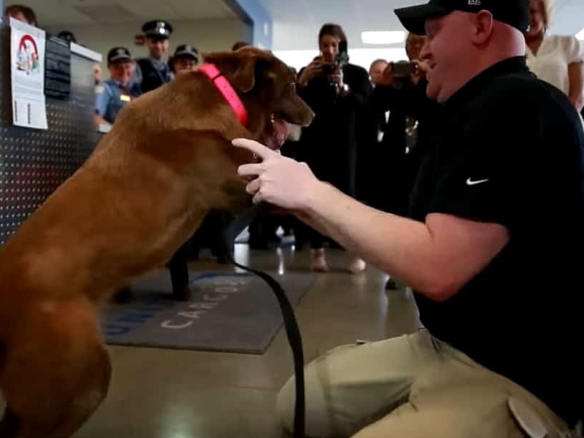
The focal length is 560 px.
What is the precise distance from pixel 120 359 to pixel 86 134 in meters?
1.64

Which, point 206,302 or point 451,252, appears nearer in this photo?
point 451,252

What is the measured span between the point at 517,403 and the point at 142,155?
1088 millimetres

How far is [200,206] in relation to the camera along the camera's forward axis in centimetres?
154

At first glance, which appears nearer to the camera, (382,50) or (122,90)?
(122,90)

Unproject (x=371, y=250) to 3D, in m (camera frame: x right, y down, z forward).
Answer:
(0.16, 0.06, 1.15)

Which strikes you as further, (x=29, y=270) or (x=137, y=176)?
(x=137, y=176)

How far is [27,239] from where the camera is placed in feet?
4.16

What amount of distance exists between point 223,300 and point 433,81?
240cm

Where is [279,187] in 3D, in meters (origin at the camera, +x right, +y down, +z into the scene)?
(-0.03, -0.06, 1.14)

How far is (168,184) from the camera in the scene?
1474 millimetres

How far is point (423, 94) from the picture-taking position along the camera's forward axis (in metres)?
3.53

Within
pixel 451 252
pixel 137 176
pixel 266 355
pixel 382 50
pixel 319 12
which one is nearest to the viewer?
pixel 451 252

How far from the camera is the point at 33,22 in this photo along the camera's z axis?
4.19 m

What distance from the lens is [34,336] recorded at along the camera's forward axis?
1.17m

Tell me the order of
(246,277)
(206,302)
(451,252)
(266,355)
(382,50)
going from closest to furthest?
(451,252), (266,355), (206,302), (246,277), (382,50)

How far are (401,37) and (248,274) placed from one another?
319 inches

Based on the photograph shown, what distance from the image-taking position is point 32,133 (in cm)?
297

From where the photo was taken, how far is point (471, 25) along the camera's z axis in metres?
1.31

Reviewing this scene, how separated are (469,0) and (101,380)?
1206 mm

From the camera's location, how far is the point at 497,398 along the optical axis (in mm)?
1283

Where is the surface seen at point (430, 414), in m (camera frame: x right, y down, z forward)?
(0.32, 0.45, 1.32)

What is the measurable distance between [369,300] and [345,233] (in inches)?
98.6
